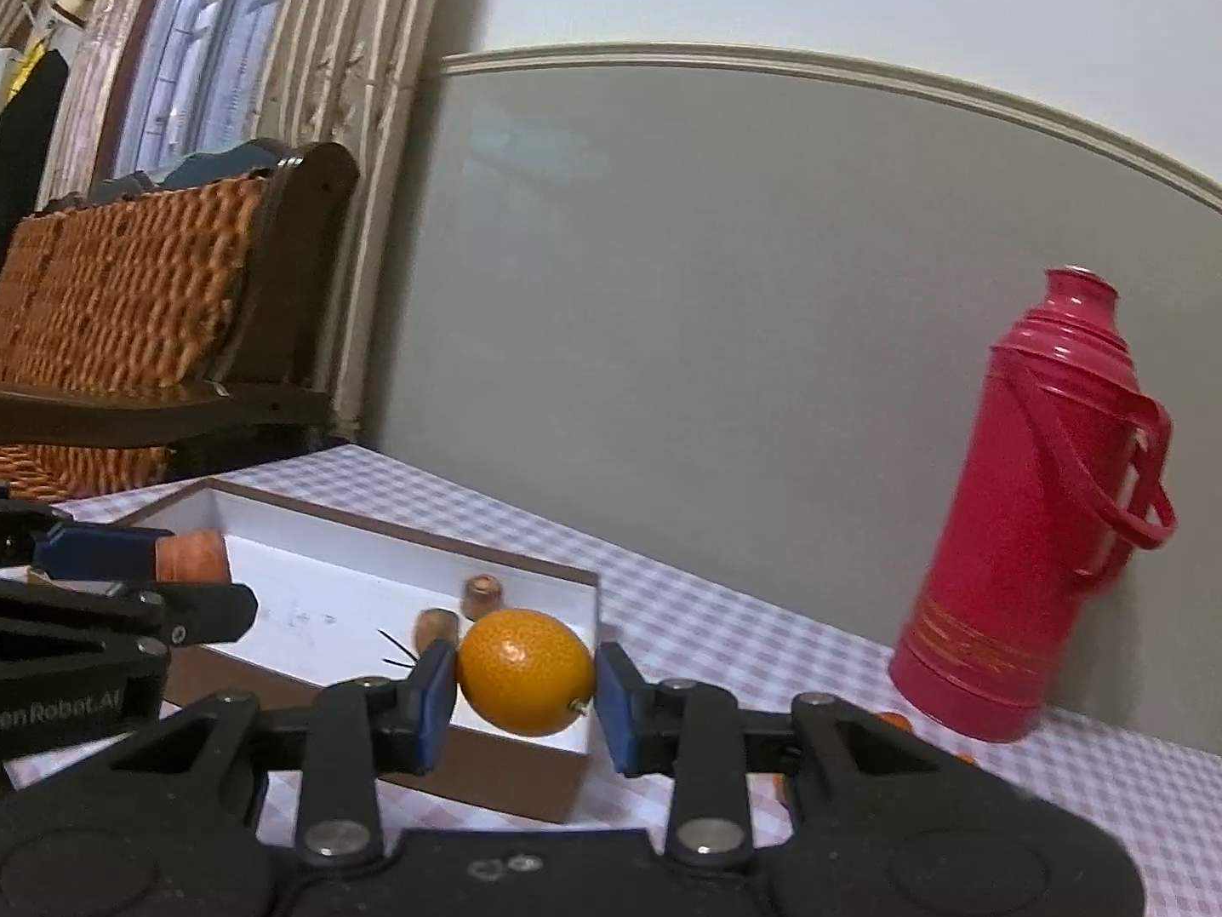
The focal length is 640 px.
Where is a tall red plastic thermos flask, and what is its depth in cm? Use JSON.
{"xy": [1040, 532], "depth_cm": 34.5}
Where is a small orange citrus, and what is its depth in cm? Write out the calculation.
Pixel: (524, 671)
Endpoints: (467, 632), (580, 711)
Size in pixels = √((580 − 467)² + (711 − 632)²) = 138 px
Physical size ≈ 3.2 cm
Depth = focal length × physical size / size in pixels = 640 × 3.2 / 138 = 14.8 cm
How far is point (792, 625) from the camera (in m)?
0.542
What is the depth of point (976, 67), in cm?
40.9
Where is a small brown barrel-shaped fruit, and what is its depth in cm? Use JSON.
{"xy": [482, 587], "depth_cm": 44.4}
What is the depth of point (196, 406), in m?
0.626
